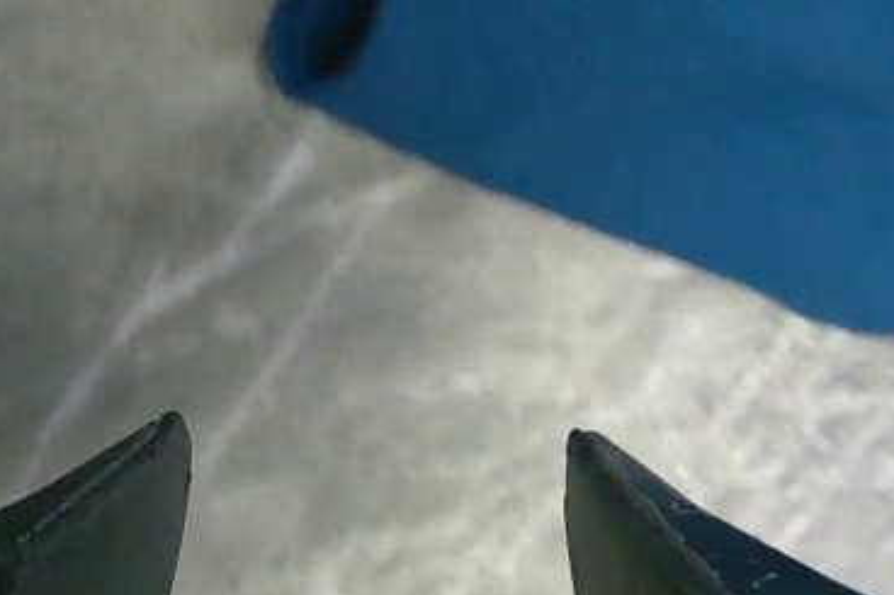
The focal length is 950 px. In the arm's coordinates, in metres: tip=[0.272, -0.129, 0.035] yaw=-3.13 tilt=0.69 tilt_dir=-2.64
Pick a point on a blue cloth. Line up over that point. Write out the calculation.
Blue cloth: at (737, 6)
Where the gripper would land: (284, 361)
Gap right in the image ~ 0.092 m
Gap up in the image ~ 0.052 m
Image right, in the arm's axes = (cos(yaw), sin(yaw)) = (cos(-3.13), sin(-3.13)) = (-1.000, -0.012)
Image up, in the arm's axes = (-sin(yaw), cos(yaw)) = (0.012, -1.000)
Move = gap right * image right + gap up * image up = 0.092 * (-1.000, -0.012) + 0.052 * (0.012, -1.000) = (-0.091, -0.053) m
Target = tip + move = (0.272, -0.129) + (-0.091, -0.053) = (0.181, -0.182) m
Distance to move = sqrt((-0.091)**2 + (-0.053)**2) = 0.105 m
Lined up before the move (within 0.02 m)? 0.105 >= 0.02, so no
